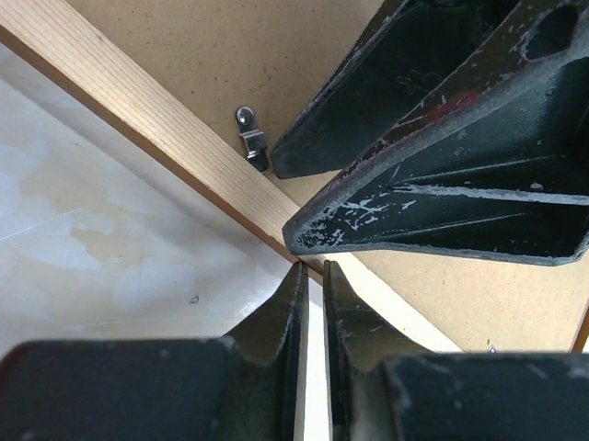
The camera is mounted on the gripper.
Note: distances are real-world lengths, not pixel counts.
| direct distance point (529,286)–point (28,28) | 279 millimetres. |
| point (213,81) depth (from camera) | 129 millimetres. |
| point (320,73) camera depth | 150 millimetres. |
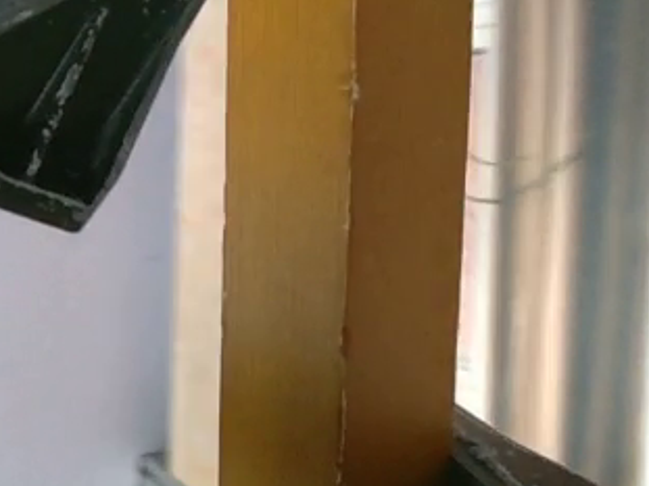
| direct distance point (155,411)–point (49,380) | 126 millimetres. |
| point (63,391) depth (from camera) | 875 millimetres. |
| point (117,341) camera depth | 899 millimetres. |
